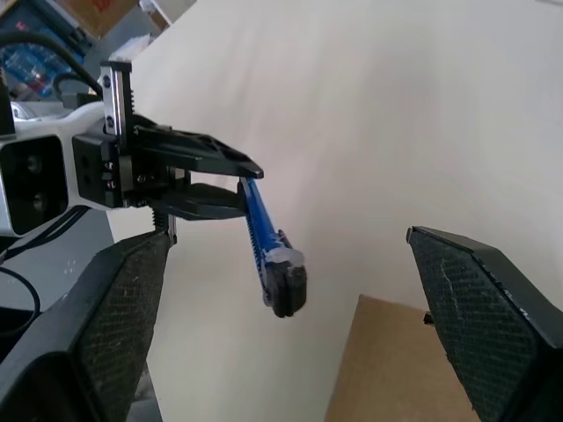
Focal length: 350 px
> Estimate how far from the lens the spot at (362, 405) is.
Estimated at 12.2 centimeters.
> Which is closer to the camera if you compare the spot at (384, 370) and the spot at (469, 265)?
The spot at (469, 265) is closer.
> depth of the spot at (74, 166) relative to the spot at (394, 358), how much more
My estimate is 5.7 centimeters.
